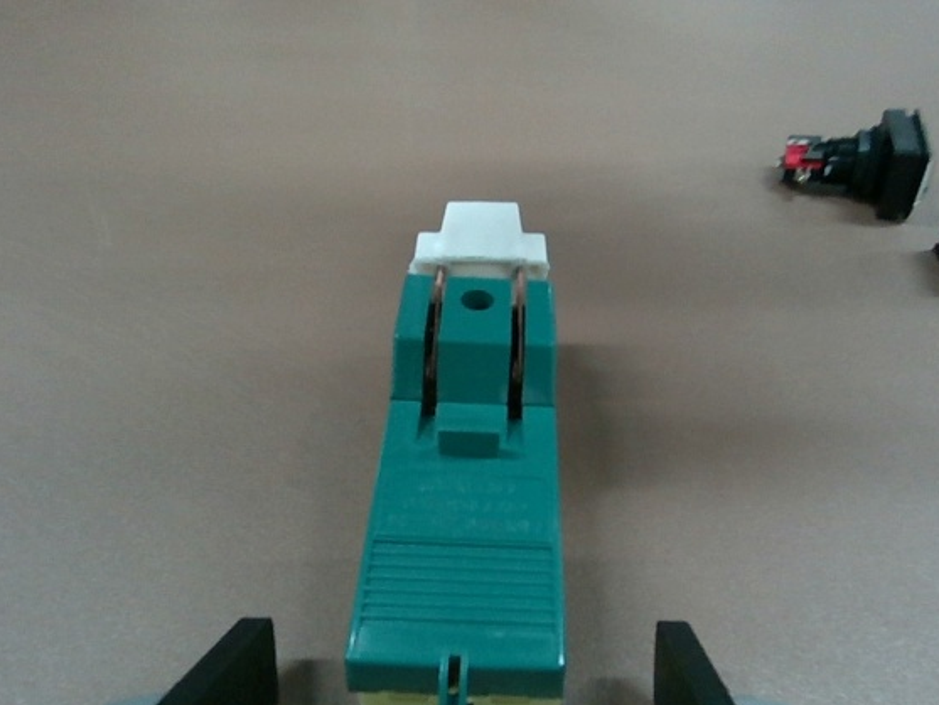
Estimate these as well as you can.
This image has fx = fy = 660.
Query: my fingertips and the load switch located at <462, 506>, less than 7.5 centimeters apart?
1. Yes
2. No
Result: 1.
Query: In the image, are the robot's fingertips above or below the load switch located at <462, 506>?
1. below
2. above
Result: 1.
